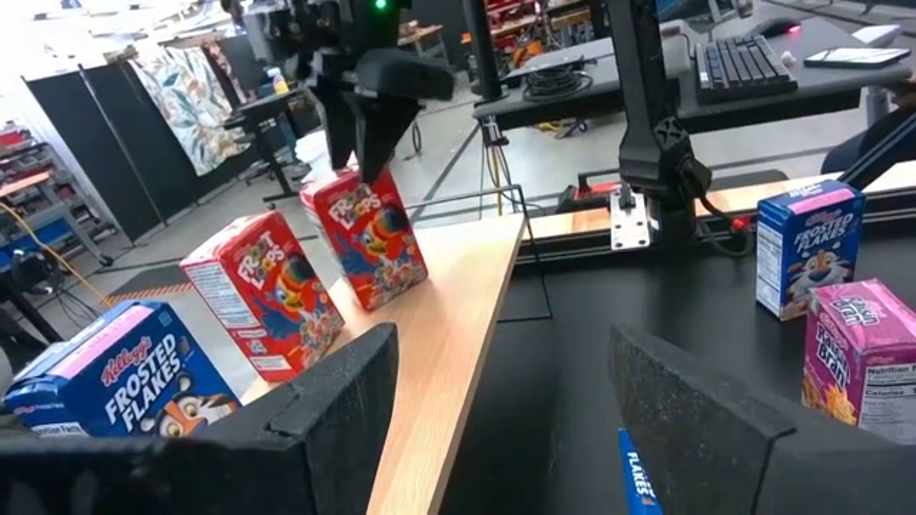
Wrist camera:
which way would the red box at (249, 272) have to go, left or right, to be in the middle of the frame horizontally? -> Right.
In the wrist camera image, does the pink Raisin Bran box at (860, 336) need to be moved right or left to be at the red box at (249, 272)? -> Left.
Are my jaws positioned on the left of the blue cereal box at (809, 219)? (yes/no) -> Yes.
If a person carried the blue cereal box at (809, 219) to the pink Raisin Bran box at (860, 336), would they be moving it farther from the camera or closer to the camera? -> Closer.
